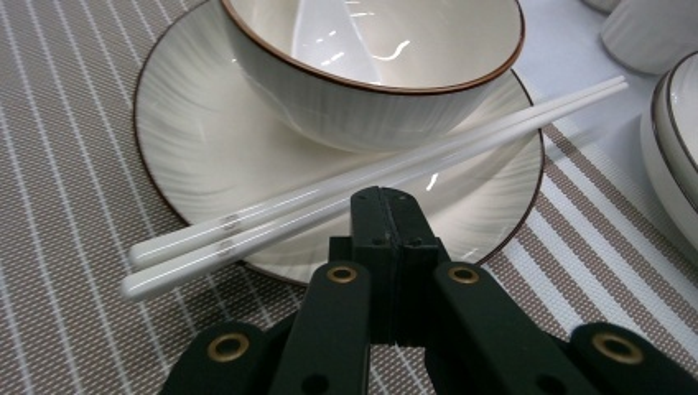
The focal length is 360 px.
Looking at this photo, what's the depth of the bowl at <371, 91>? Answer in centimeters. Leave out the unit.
10.5
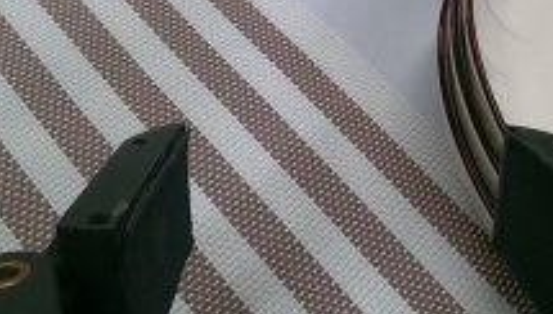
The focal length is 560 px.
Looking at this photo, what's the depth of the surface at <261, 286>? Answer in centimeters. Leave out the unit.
14.9
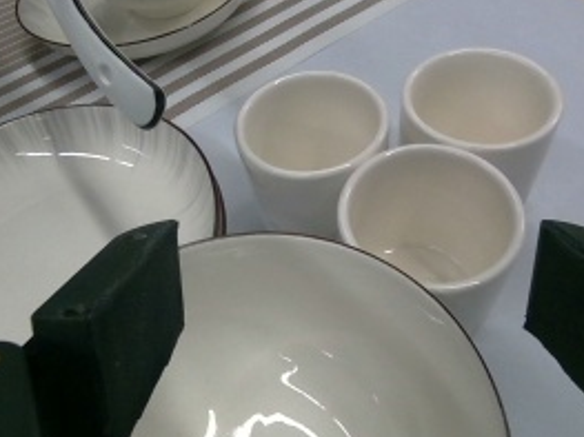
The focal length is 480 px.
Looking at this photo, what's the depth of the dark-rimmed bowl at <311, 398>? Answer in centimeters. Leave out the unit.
16.0
